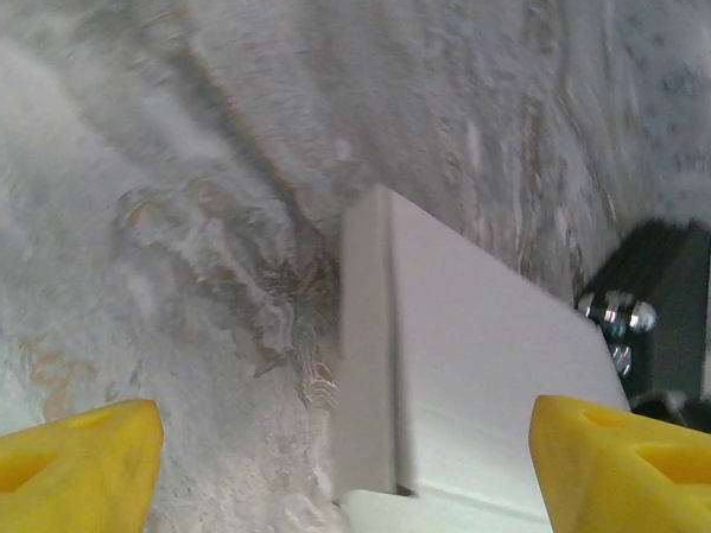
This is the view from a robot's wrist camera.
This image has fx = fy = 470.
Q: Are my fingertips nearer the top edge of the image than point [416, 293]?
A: No.
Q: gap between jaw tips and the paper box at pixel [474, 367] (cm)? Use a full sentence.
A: The separation between the fingertips and the paper box at pixel [474, 367] measures 10.5 centimetres.
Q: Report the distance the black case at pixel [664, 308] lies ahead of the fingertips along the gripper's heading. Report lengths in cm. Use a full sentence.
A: Depth-wise, along the approach, the black case at pixel [664, 308] lies in front of the fingers by 28.5 centimetres.
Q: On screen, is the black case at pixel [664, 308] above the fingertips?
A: Yes.
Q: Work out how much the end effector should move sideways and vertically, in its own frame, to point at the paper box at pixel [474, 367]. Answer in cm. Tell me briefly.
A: You'd move 5.2 centimetres to the right and 4.9 centimetres down.
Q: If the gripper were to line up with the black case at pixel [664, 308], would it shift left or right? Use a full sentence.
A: To reach the black case at pixel [664, 308], the hand has to go right.
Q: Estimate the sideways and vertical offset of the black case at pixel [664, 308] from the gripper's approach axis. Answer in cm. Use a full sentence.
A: The gripper should go 28.9 centimetres to the right and 15.5 centimetres down.
